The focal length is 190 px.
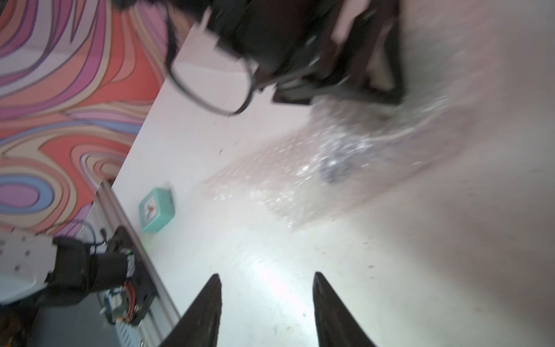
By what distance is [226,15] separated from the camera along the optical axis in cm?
12.0

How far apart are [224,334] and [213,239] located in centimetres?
11.5

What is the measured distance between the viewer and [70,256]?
0.303 m

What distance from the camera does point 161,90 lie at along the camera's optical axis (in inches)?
21.29

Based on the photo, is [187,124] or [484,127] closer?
[484,127]

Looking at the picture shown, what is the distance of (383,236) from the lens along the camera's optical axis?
0.198m

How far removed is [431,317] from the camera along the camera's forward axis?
165 mm

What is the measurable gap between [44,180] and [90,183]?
8.4cm

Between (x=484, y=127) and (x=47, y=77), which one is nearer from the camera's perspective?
(x=484, y=127)

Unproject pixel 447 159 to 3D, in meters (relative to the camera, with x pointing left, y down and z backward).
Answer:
(-0.173, -0.013, -0.189)

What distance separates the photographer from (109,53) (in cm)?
46.7

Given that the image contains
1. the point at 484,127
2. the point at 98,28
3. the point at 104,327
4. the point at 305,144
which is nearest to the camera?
the point at 484,127

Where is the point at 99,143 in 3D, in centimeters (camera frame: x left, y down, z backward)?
(45.6, -7.5, -51.9)

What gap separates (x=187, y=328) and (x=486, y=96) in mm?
291

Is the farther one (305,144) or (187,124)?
(187,124)

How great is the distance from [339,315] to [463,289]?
6.81 inches

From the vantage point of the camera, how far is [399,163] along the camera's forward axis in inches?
8.19

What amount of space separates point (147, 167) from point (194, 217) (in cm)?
22.0

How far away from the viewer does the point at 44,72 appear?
41.2 cm

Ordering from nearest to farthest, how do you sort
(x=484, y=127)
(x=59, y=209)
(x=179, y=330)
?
1. (x=179, y=330)
2. (x=484, y=127)
3. (x=59, y=209)

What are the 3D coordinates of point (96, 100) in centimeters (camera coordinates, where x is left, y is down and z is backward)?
(43.3, -17.0, -48.3)

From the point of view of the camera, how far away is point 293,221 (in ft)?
0.811

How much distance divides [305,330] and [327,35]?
9.91 inches
